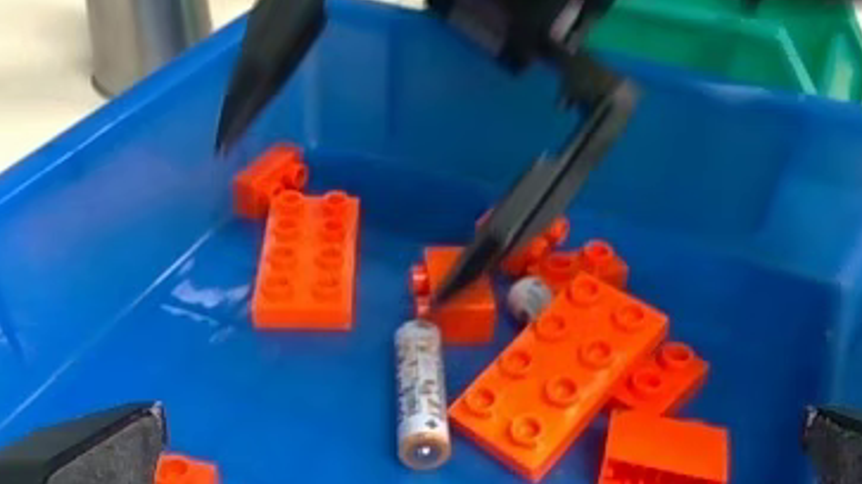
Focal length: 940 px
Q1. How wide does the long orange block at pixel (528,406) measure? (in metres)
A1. 0.031 metres

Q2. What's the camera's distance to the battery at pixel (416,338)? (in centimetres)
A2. 26.8 centimetres

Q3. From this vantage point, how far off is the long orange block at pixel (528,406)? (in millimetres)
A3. 249 millimetres

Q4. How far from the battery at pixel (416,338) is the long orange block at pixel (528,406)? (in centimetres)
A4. 3.9 centimetres

